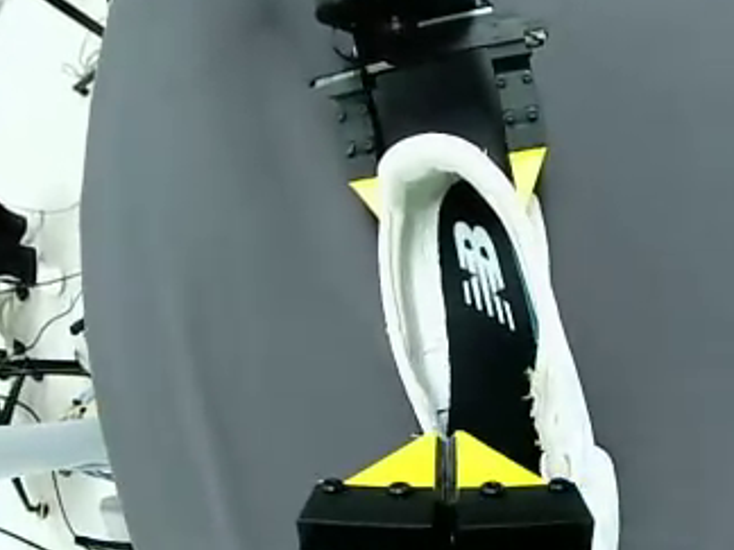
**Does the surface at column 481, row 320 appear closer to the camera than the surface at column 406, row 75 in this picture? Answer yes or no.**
Yes

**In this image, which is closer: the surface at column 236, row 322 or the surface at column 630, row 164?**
The surface at column 630, row 164

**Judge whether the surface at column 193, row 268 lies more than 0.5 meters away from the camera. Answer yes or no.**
No

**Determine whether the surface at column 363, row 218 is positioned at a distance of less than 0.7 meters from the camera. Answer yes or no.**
Yes

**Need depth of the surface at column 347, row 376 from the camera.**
0.308 meters

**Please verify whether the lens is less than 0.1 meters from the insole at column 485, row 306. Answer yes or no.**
No

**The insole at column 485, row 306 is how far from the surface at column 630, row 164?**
0.136 meters

